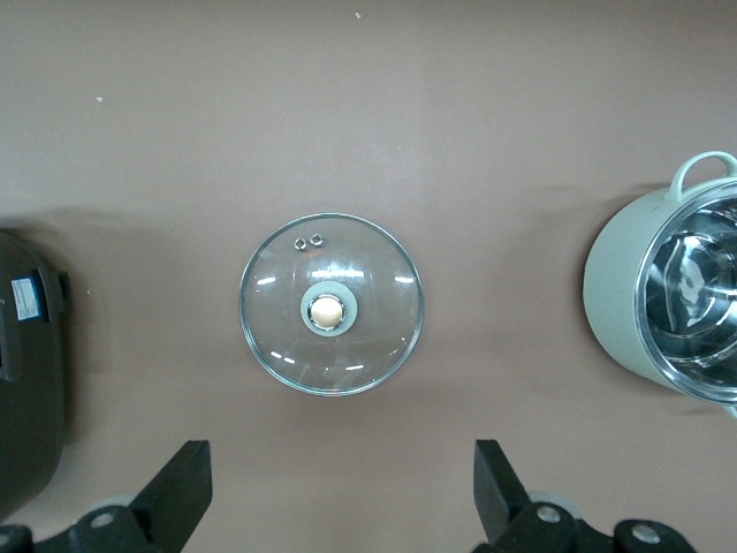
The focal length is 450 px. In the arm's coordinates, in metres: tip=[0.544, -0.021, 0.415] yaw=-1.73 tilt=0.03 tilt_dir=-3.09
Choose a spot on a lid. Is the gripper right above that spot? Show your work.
Lid: pixel (334, 304)
Spot straight below the gripper: (362, 290)
Offset right in the image ≈ -0.032 m
Offset up in the image ≈ -0.008 m
Image right, in the arm's axes = (cos(yaw), sin(yaw)) = (cos(-1.73), sin(-1.73)) = (-0.159, -0.987)
Image up, in the arm's axes = (-sin(yaw), cos(yaw)) = (0.987, -0.159)
Move = offset right × image right + offset up × image up = -0.032 × (-0.159, -0.987) + (-0.008) × (0.987, -0.159) = (-0.003, 0.033) m
Target = tip + move = (0.544, -0.021) + (-0.003, 0.033) = (0.541, 0.012) m
Length of the move = √((-0.003)² + 0.033²) = 0.033 m
Lined up (within 0.02 m)? 0.033 ≥ 0.02, so no
